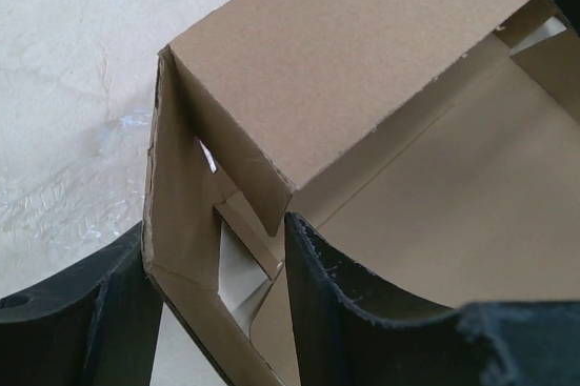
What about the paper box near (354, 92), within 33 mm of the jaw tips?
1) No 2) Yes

1)

